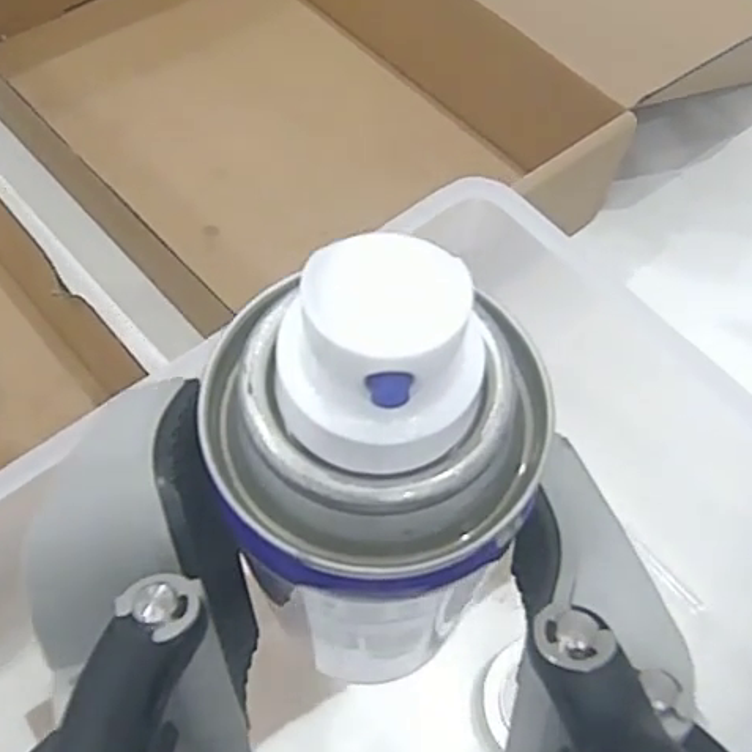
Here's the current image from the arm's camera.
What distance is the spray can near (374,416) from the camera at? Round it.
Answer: 0.09 m
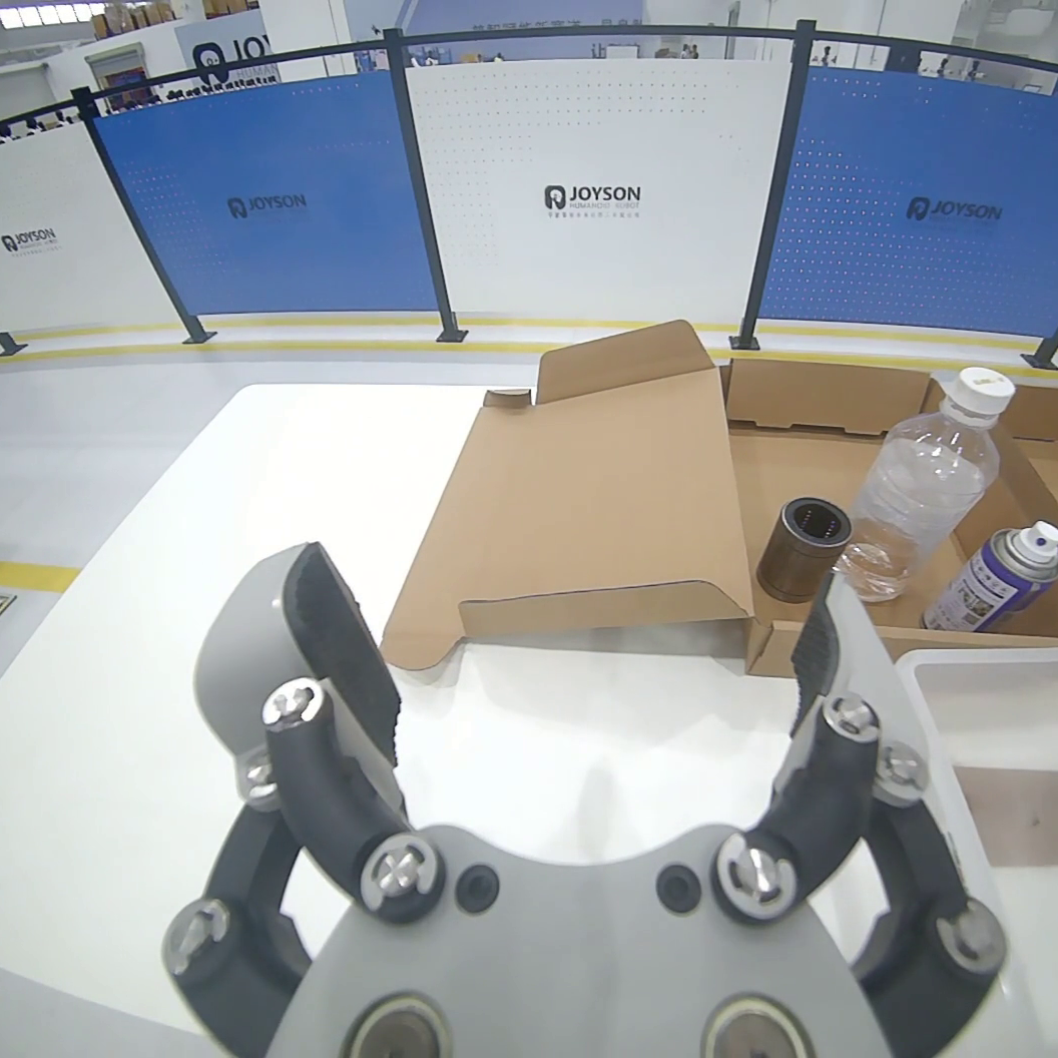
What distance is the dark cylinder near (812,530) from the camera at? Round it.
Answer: 0.36 m
